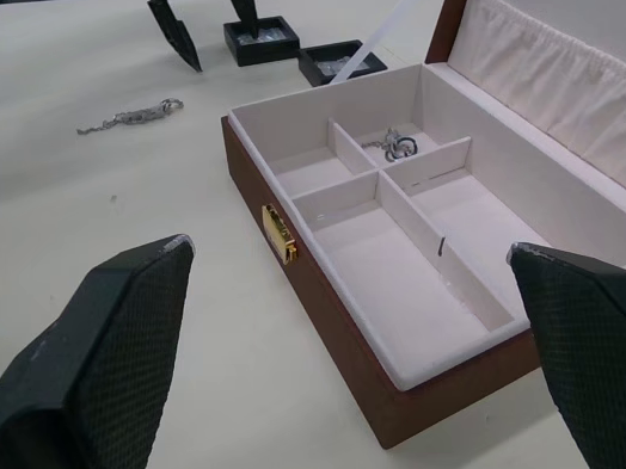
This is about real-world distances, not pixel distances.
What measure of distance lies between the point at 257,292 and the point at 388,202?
0.105 meters

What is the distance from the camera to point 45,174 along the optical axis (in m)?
0.357

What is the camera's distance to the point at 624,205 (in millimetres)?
254

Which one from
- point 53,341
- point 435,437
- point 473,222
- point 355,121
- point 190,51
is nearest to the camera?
point 53,341

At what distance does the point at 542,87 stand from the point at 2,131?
0.429 meters

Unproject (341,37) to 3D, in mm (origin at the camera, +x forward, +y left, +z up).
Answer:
(521, -32, 225)

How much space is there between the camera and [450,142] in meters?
0.352

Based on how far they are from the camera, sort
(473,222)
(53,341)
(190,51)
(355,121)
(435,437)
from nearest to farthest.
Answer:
(53,341) < (435,437) < (473,222) < (355,121) < (190,51)

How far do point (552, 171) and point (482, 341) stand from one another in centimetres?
13.8

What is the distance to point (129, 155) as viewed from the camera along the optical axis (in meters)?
0.373

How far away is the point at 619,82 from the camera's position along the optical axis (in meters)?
0.254

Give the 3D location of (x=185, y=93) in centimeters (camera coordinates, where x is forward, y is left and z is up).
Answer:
(43.9, 12.1, 13.4)

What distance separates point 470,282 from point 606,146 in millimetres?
116

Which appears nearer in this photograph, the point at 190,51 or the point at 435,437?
the point at 435,437

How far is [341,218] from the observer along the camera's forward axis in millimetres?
312

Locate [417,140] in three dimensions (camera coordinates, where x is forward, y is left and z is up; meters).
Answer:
(0.372, -0.085, 0.076)

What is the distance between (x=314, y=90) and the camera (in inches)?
13.10

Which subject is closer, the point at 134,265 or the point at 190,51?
the point at 134,265

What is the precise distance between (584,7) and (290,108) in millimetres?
194

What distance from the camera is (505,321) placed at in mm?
239

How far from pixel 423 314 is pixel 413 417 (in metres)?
0.073

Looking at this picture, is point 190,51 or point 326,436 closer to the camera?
point 326,436

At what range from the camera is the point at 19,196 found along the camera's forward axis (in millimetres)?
340
